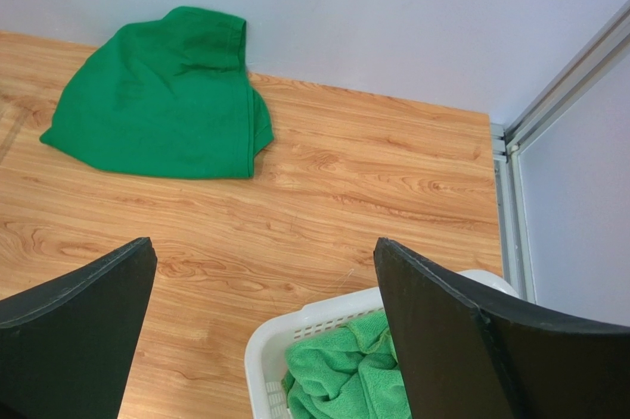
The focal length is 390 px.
For the white basket seen at (311, 325) to line up with the gripper, a person would need to move it in this view to the left.
The correct sideways move for the gripper to avoid the green towel seen at (347, 375) is to the left.
